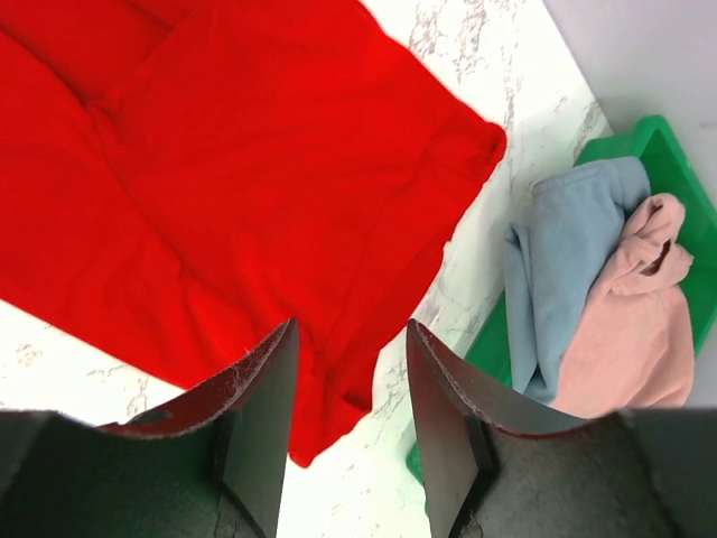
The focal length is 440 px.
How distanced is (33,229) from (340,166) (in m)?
0.17

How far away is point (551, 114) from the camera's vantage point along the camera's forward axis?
38.2cm

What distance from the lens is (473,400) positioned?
81 mm

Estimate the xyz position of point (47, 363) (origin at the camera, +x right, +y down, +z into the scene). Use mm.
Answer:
(-170, 51, 238)

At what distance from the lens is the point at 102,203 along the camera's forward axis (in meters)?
0.23

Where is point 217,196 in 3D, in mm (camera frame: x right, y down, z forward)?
(-82, -43, 259)

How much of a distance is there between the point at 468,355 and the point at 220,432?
1.123 feet

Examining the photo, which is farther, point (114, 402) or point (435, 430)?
point (114, 402)

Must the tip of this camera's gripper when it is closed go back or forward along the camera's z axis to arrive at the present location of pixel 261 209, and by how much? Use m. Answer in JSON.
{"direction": "forward", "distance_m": 0.121}

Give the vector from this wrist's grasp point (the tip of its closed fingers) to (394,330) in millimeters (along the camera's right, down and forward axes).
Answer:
(30, 23, 172)

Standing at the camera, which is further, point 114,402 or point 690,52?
point 690,52

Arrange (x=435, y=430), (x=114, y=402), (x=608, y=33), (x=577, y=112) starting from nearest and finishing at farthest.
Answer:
(x=435, y=430)
(x=114, y=402)
(x=608, y=33)
(x=577, y=112)

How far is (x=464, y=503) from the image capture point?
7.0cm

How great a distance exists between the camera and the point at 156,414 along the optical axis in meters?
0.07

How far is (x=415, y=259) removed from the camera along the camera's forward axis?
1.060 ft

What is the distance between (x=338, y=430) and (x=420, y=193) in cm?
18.2

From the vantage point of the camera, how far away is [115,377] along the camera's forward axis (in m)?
0.26

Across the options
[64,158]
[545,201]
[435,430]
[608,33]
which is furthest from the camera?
[608,33]

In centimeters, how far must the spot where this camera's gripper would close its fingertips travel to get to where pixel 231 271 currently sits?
14.0

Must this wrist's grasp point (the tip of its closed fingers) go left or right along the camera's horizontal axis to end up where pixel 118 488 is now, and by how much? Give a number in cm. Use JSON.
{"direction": "left", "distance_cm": 2.2}

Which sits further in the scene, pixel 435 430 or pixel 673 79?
pixel 673 79

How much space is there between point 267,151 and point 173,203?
0.208ft

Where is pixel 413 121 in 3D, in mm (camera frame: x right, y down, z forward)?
(40, -102, 302)

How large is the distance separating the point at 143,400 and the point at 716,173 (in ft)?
1.66

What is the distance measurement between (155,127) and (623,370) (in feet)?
1.49

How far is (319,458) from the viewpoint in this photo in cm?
33.3

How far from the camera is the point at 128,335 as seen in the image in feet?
0.82
